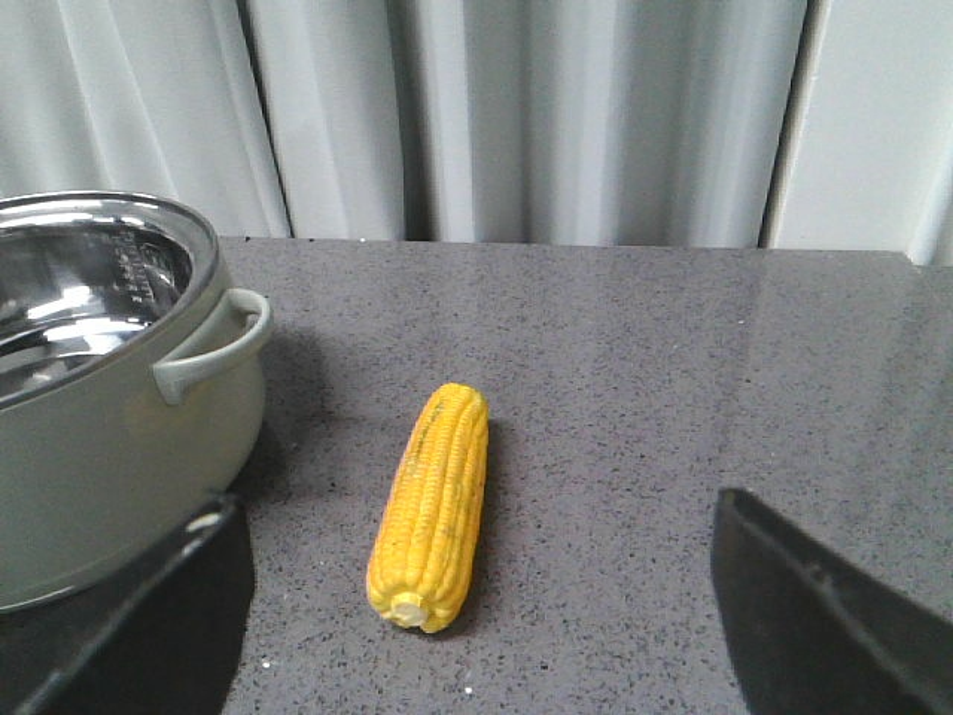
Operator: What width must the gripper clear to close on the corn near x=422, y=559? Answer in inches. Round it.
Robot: My estimate is 2 inches.
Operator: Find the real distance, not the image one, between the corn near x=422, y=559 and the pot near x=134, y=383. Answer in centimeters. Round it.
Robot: It's about 16 centimeters.
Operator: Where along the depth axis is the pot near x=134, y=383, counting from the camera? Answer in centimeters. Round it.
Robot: It's roughly 34 centimeters from the lens.
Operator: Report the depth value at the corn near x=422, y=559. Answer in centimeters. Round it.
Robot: Roughly 34 centimeters from the viewpoint.
